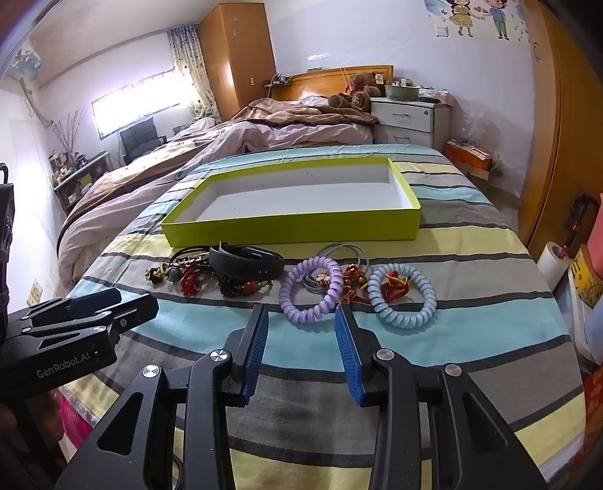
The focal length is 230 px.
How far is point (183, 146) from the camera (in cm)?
128.8
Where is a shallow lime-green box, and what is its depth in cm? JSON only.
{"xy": [354, 198], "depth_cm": 27.6}
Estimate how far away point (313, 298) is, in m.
0.170
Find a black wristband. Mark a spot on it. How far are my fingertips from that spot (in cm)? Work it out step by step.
Where the fingertips would meet: at (301, 316), depth ≈ 12.9 cm
Black wristband: at (245, 262), depth ≈ 15.6 cm
Ahead = object depth - fingertip depth = 15.6 - 12.9 = 2.7 cm
Right of the fingertips ≈ -3.8 cm
Down from the fingertips ≈ -3.0 cm
Straight-line distance = √(ahead² + right² + down²) = √(2.7² + (-3.8)² + (-3.0)²) = 5.5 cm
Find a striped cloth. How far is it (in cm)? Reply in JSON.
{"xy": [302, 432], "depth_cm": 9.5}
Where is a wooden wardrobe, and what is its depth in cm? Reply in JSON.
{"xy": [235, 85], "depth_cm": 190.7}
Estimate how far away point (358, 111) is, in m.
1.183
